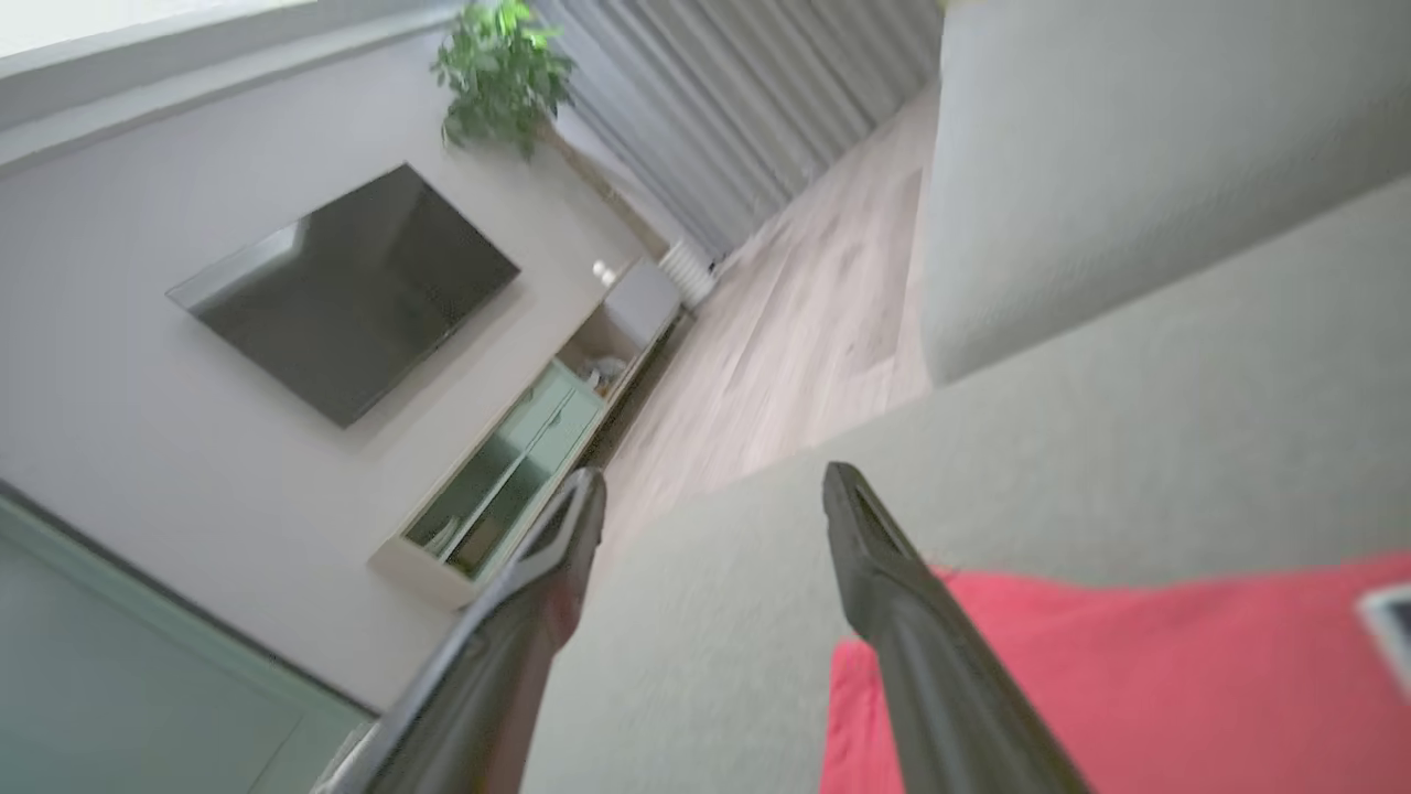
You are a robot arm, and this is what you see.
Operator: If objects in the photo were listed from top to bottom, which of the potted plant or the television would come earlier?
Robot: The potted plant.
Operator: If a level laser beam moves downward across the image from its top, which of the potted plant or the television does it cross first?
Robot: The potted plant.
